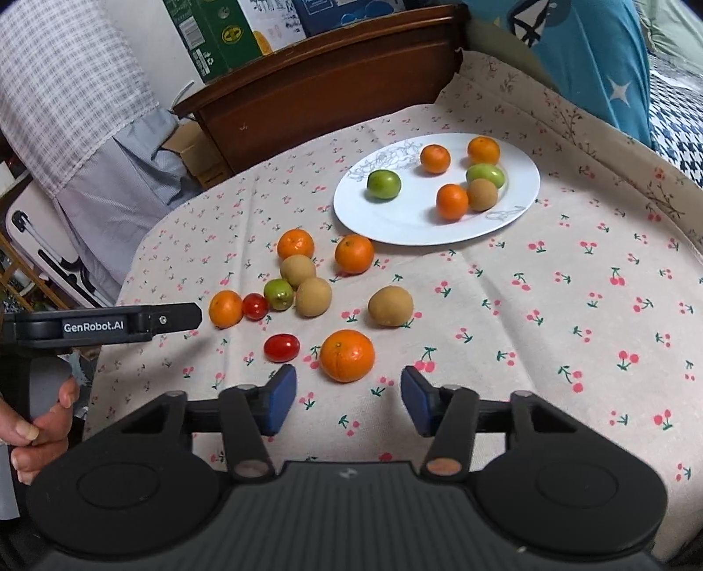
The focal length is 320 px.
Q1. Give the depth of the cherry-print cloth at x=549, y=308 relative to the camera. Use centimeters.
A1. 17.9

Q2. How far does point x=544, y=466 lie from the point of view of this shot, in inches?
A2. 2.0

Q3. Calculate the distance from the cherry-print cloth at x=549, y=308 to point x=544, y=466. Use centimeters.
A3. 15.9

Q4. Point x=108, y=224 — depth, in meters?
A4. 0.600

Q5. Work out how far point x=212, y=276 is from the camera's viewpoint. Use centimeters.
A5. 33.1

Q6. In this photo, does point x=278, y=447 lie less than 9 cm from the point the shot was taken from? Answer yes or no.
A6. No.

